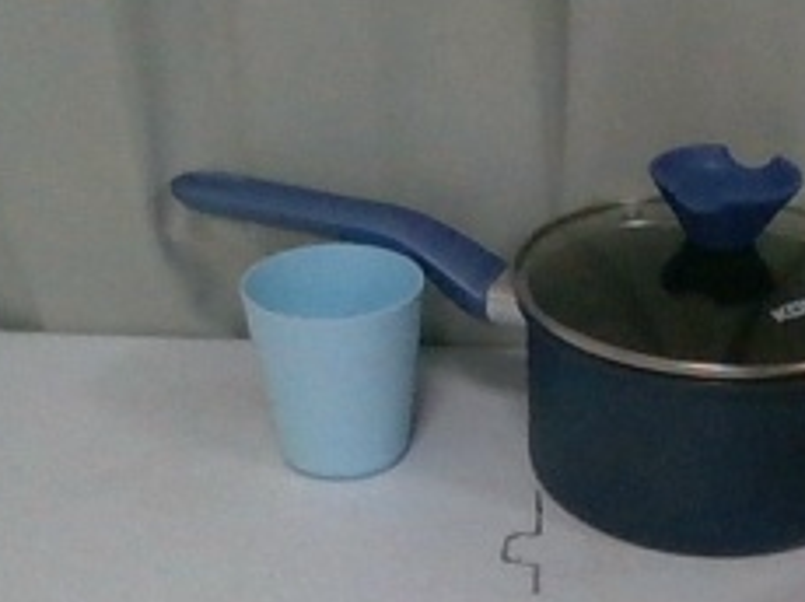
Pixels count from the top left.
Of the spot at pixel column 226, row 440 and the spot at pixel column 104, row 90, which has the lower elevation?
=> the spot at pixel column 226, row 440
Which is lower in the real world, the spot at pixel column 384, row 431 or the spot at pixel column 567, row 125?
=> the spot at pixel column 384, row 431
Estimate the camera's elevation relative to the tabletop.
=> 332 millimetres
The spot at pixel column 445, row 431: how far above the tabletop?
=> 0 millimetres
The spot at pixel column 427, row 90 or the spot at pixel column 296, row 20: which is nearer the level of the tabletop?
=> the spot at pixel column 427, row 90
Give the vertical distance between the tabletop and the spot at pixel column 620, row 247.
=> 92 millimetres
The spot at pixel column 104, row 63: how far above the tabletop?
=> 154 millimetres
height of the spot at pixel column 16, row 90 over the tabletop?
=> 142 millimetres
